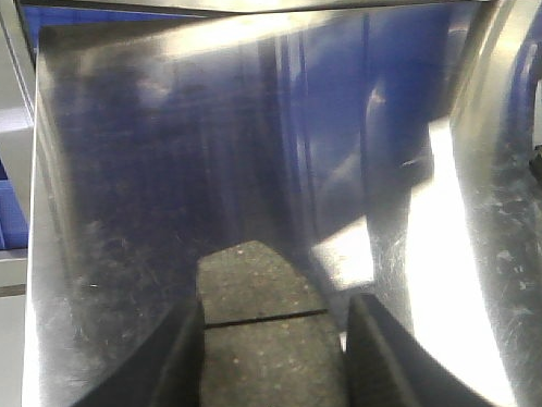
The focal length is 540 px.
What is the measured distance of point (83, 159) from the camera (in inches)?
16.72

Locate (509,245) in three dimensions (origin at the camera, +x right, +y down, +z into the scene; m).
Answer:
(0.179, 0.032, 0.403)

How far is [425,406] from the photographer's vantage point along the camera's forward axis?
0.250 feet

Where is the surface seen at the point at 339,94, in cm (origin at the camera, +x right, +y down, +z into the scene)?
(6.5, -10.5, 51.2)

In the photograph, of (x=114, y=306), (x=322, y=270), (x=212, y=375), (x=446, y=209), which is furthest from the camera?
(x=446, y=209)

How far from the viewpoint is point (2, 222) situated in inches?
30.93

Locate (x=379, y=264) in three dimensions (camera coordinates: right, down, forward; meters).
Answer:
(0.077, 0.044, 0.381)

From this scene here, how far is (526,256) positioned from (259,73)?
28.8 centimetres

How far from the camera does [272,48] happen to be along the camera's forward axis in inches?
21.74

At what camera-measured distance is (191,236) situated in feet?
1.25

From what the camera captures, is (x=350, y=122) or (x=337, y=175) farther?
(x=350, y=122)

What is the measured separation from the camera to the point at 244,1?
23.08 inches

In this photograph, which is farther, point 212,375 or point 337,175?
point 337,175

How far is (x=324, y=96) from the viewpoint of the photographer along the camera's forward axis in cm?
50.9

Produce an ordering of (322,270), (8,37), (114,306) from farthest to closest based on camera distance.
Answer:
1. (8,37)
2. (322,270)
3. (114,306)

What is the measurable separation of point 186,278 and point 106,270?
5.3 centimetres

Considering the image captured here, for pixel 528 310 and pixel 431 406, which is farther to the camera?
pixel 528 310

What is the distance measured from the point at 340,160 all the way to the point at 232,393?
1.151ft

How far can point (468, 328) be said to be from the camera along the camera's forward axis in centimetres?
35.3

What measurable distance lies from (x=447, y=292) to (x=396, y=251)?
0.146 feet

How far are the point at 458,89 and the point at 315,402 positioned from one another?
485 millimetres

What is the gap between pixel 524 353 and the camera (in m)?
0.34

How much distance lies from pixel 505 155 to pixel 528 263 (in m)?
0.12
